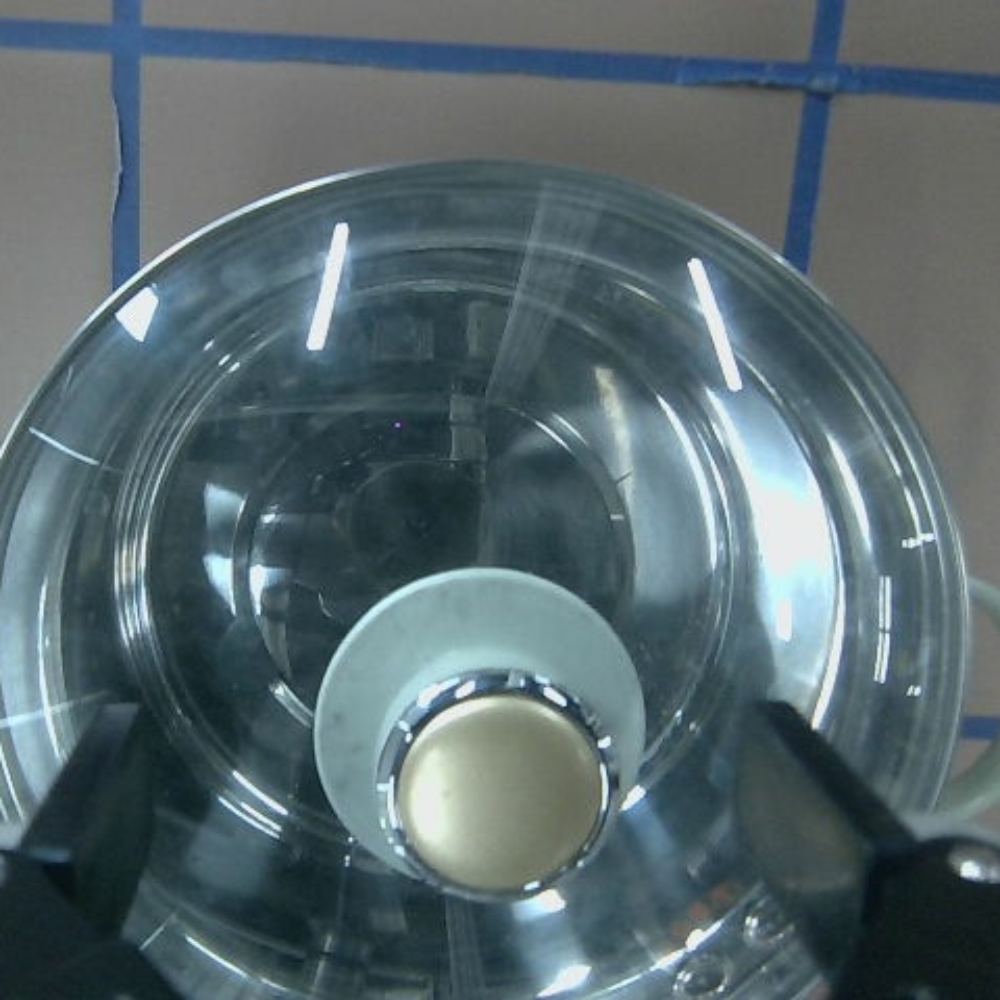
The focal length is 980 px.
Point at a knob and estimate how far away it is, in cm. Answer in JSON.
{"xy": [496, 780], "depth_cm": 17.7}
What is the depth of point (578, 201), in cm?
21.9
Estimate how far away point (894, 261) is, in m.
0.349
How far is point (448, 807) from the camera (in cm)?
17.7
